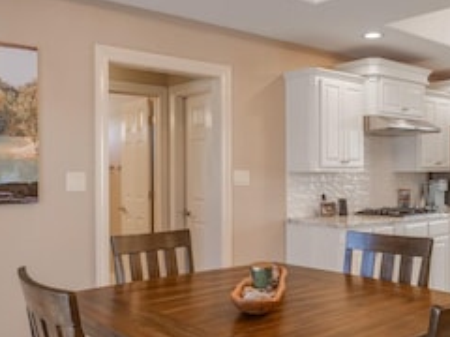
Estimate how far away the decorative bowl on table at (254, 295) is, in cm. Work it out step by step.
Edge pixels: (231, 290), (286, 290)
Actual size: about 17.4 cm
Apparent size = 286 - 231 = 55 px
Focal length: about 520 px
Distance = focal length * actual size / apparent size = 520 * 17.4 / 55 = 164.5 cm
